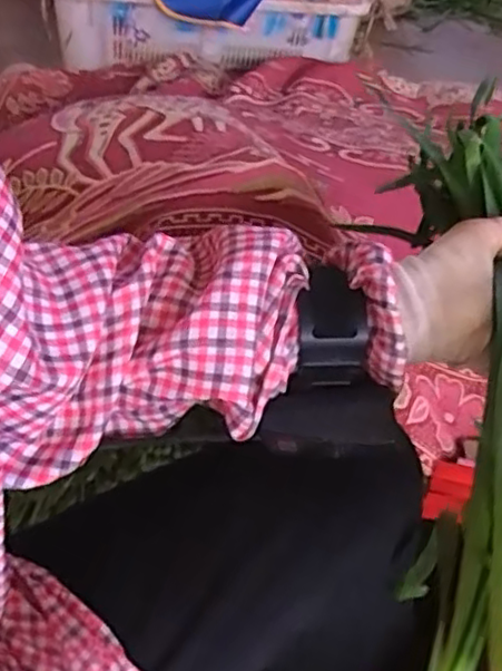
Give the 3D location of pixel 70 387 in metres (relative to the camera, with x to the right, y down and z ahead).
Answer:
(-0.081, 0.023, 0.312)

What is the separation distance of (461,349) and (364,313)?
0.184 ft

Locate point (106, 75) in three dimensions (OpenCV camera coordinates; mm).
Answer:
(-283, -508, 1307)

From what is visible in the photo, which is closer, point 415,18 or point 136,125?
point 136,125

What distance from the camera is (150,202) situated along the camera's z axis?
578mm

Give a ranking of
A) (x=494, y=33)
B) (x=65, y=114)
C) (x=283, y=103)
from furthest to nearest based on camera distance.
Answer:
1. (x=494, y=33)
2. (x=283, y=103)
3. (x=65, y=114)

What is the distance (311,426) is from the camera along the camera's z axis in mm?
359

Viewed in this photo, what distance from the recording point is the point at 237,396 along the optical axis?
0.334 metres

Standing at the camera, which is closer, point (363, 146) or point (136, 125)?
point (136, 125)

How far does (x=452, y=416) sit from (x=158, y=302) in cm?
43.9

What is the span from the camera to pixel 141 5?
127.3cm

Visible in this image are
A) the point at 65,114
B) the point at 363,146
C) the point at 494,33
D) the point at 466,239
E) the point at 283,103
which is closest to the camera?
the point at 466,239

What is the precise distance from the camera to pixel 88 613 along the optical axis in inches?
16.66

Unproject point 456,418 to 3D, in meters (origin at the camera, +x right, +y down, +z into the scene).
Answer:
(0.205, 0.081, 0.707)

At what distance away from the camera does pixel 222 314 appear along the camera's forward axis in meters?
0.332

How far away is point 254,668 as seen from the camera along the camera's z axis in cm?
48.4

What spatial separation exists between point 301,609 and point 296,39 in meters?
1.189

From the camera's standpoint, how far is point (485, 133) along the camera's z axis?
505 mm

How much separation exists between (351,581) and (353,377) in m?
0.214

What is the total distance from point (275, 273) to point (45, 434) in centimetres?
14.3

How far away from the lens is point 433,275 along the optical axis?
1.243ft

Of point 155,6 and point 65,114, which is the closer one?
point 65,114

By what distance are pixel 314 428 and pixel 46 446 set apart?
0.445 feet
